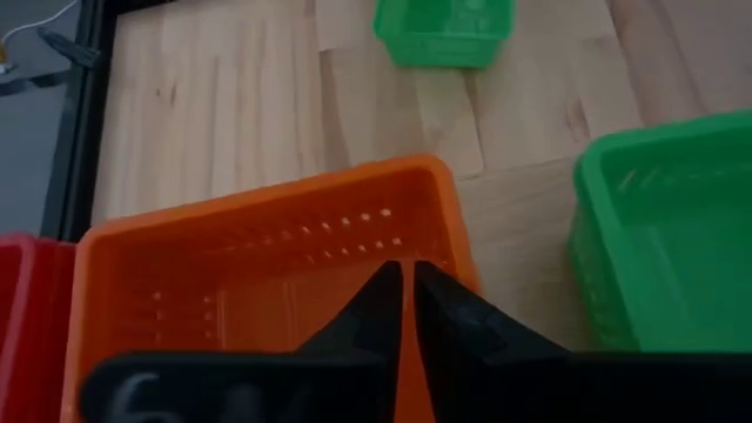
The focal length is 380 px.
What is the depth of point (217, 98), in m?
0.393
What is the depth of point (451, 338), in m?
0.073
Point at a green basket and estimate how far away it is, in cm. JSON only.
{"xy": [440, 35], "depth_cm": 31.4}
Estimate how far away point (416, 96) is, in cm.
35.5
